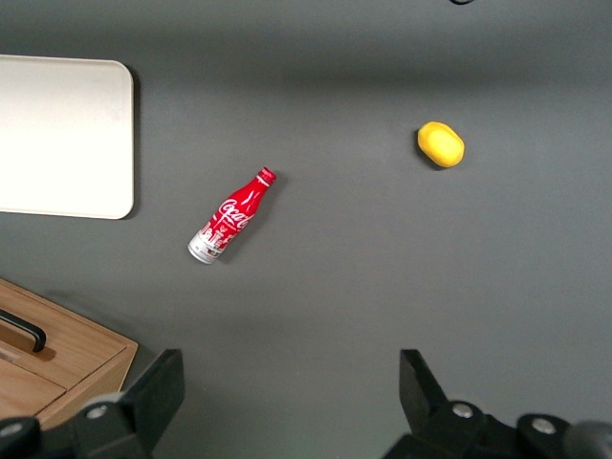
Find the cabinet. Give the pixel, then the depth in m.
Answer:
[67, 359], 0.577 m

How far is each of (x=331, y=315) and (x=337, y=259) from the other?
0.340ft

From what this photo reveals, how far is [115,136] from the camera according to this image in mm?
628

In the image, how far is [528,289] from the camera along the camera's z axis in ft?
2.122

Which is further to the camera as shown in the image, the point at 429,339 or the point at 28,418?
the point at 429,339

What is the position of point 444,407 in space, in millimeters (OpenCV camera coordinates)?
(36, 48, 98)

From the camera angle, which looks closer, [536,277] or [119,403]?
[119,403]

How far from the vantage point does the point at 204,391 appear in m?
0.700

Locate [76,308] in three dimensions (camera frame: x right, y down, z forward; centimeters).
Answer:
(-43.9, 14.7, 68.4)

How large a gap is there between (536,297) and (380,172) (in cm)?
35.9

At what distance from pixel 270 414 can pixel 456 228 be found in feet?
1.611

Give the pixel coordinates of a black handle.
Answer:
[27, 327]

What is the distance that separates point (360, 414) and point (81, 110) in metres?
0.741

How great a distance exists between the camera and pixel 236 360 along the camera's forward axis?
0.687 m

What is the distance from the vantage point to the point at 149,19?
1.964 ft

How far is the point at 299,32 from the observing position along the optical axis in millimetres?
594

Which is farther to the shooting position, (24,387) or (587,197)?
(587,197)

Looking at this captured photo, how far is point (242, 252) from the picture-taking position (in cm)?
65.5

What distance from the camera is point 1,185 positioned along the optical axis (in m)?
0.648
